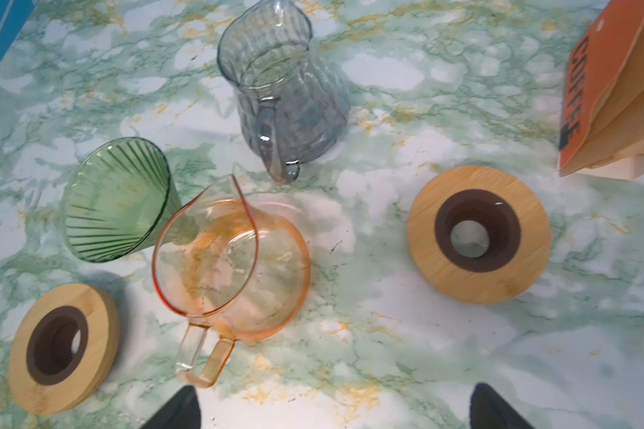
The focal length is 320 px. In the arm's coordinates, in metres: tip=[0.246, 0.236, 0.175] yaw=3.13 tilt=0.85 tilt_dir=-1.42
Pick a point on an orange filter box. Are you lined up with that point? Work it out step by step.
Orange filter box: at (600, 52)
Going straight down, the gripper lands at: (370, 370)
Offset right in the picture ≈ 0.184 m
Offset up in the picture ≈ 0.204 m
Picture right, in the arm's axes = (cos(yaw), sin(yaw)) = (cos(3.13), sin(3.13)) = (-1.000, 0.012)
Picture up, in the arm's axes = (-sin(yaw), cos(yaw)) = (-0.012, -1.000)
Move = offset right × picture right + offset up × picture up = 0.184 × (-1.000, 0.012) + 0.204 × (-0.012, -1.000) = (-0.186, -0.202) m
New position = tip + move = (0.246, 0.236) + (-0.186, -0.202) = (0.060, 0.034) m
Distance to move = √((-0.186)² + (-0.202)²) = 0.275 m
Lined up (within 0.02 m)? 0.275 ≥ 0.02, so no
